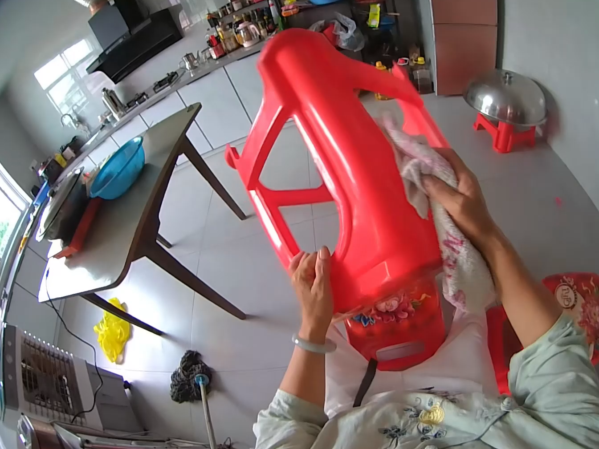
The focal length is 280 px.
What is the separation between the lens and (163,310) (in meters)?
1.778

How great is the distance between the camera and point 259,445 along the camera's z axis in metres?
0.258

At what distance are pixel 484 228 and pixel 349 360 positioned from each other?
0.475 metres

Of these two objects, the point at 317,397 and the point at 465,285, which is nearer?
the point at 465,285

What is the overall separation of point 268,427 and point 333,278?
23.3 centimetres

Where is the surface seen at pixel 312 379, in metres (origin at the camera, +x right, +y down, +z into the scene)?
(0.012, 0.232, 0.369)

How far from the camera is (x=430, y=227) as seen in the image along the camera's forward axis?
1.027 feet

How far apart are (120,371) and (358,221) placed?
2.008 m

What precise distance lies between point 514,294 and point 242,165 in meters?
0.514

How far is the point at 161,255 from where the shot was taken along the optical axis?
88.5cm

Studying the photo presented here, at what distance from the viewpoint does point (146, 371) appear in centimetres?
143.5

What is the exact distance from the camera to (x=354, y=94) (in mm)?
366

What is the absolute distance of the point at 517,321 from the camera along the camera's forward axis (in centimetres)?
27.9

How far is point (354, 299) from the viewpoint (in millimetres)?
373

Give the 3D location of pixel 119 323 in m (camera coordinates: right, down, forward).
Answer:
(-1.343, 0.659, 1.592)

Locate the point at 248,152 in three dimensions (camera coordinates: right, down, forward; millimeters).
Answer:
(-96, -133, 494)

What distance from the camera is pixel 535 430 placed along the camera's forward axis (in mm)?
127

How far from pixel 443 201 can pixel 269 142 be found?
0.293m

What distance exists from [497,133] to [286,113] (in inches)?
64.98
